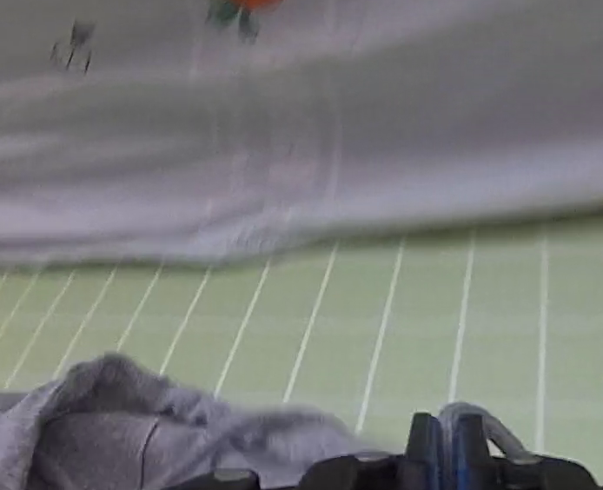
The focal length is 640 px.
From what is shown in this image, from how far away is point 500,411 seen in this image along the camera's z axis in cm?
25.5

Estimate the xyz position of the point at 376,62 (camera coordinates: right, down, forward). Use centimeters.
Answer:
(3.4, -8.9, 30.6)

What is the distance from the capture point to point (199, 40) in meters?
0.33

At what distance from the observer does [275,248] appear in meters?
0.38

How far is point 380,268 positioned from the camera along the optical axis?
1.131 feet

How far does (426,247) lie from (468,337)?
69 mm

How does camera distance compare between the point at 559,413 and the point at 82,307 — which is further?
the point at 82,307

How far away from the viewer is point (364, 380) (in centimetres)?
29.2

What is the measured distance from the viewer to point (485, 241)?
1.096 ft

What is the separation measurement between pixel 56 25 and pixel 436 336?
10.90 inches

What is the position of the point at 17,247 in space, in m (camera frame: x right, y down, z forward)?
(-0.222, 0.000, 0.467)

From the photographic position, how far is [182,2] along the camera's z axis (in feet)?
1.03

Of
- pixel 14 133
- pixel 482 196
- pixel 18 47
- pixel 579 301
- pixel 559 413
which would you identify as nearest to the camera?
pixel 559 413

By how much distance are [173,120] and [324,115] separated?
0.10 metres

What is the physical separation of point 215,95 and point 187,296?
116 mm

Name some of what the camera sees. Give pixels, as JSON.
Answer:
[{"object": "drawstring", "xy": [501, 435]}]

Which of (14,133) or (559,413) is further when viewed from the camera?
(14,133)

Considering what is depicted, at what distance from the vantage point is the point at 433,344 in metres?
0.29
